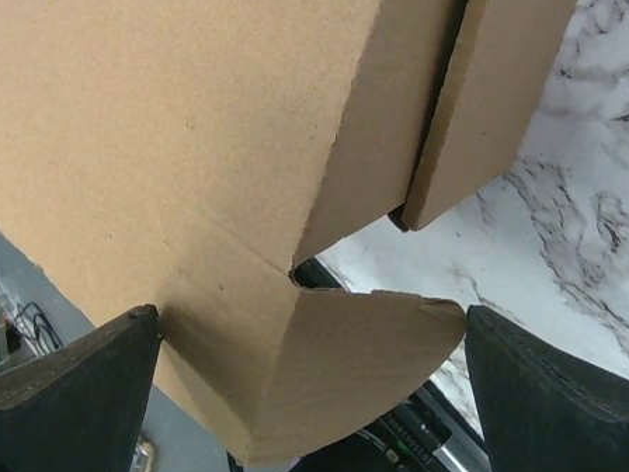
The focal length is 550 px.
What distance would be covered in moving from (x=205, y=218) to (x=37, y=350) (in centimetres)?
77.4

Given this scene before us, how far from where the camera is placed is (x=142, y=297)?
0.483 feet

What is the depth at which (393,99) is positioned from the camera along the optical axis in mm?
103

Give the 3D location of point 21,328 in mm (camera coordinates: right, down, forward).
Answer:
(-414, 130, 784)

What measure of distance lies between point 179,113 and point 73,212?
0.196ft

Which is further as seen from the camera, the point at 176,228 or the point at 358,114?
the point at 176,228

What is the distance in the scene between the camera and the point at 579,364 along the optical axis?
3.83 inches

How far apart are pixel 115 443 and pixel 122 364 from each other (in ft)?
0.054

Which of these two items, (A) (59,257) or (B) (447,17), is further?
(A) (59,257)

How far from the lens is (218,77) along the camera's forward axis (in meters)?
0.112

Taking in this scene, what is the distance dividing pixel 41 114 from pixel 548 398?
0.152m

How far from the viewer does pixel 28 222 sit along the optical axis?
0.595ft

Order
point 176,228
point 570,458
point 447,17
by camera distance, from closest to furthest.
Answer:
point 570,458 → point 447,17 → point 176,228

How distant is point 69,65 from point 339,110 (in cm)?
9.0

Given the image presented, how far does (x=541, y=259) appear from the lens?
198 mm

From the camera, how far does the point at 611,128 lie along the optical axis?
0.542ft

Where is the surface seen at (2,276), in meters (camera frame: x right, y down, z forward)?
(-0.428, 0.055, 0.762)

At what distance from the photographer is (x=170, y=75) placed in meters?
0.121

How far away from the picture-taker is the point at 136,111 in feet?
0.431

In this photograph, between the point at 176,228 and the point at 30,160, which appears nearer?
the point at 176,228

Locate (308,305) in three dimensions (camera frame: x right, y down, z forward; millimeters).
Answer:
(-1, 14, 110)

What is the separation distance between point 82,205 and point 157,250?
0.036m

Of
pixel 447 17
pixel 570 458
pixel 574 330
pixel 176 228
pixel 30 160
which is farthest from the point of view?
pixel 574 330
